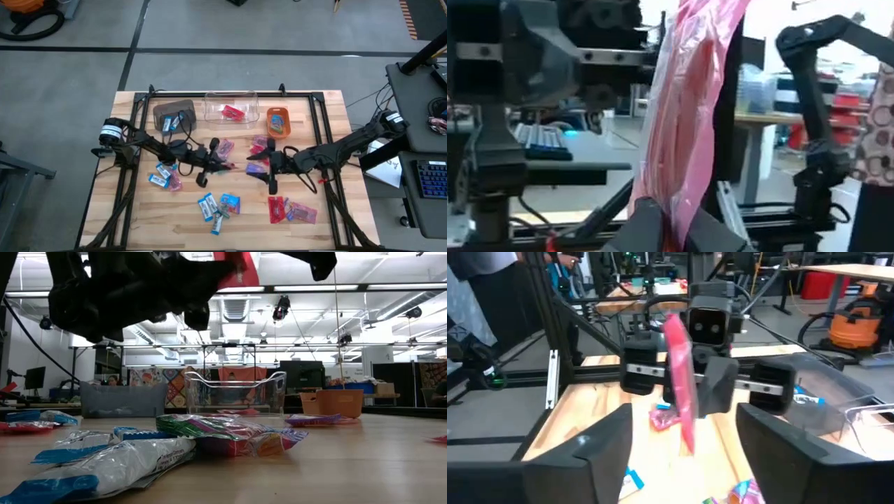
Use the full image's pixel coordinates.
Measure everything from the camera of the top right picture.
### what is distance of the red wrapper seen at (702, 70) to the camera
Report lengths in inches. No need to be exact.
The red wrapper seen at (702, 70) sits about 4in away.

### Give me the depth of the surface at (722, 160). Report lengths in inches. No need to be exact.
It's about 24in away.

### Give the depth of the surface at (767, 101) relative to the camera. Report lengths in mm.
Around 2135mm.

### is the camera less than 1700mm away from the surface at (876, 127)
Nope.

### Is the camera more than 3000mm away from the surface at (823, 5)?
Yep.

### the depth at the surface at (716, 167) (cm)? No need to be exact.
60cm, roughly.

